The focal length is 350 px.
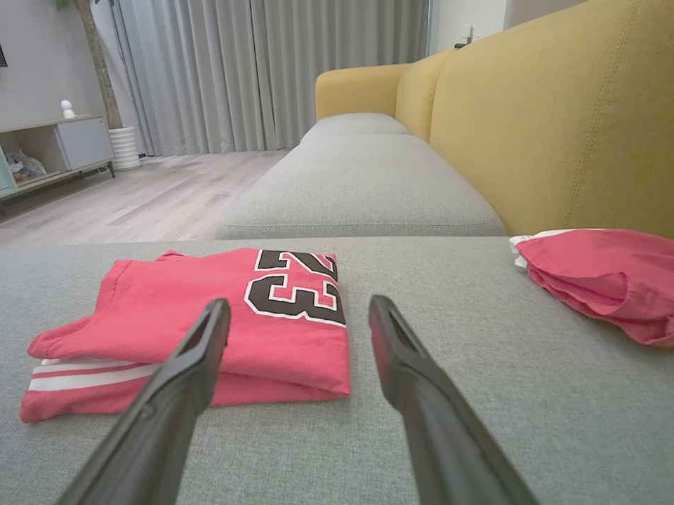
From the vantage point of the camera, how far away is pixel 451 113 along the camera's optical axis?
1.204 m

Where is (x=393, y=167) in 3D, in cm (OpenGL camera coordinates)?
(13.1, 19.9, -86.1)

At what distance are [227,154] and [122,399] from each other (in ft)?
11.540

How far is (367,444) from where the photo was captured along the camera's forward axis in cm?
18.2

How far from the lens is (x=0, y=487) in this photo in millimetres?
152

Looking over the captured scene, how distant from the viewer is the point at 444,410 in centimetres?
7.0

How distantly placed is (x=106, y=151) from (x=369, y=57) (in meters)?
2.366

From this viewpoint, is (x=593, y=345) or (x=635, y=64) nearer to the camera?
(x=593, y=345)

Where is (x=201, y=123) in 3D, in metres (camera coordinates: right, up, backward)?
(-1.373, 1.320, -3.481)

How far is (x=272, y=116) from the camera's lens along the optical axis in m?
3.437

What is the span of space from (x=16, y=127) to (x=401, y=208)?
2471mm

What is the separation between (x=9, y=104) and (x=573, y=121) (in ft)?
9.921

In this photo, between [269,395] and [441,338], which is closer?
[269,395]

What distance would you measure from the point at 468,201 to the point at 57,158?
268.4cm

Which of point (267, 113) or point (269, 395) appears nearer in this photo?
point (269, 395)

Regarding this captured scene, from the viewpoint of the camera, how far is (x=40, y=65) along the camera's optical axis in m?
2.307

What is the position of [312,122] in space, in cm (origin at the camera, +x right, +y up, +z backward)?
(-24.2, 125.8, -345.3)

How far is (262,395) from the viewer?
0.200m

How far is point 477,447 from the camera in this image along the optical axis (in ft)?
0.202

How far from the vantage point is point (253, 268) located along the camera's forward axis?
271 mm

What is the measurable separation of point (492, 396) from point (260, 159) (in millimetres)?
3125

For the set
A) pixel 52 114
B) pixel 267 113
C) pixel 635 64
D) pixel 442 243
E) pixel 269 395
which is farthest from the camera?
pixel 267 113

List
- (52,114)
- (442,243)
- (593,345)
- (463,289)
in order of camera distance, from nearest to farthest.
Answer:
(593,345), (463,289), (442,243), (52,114)
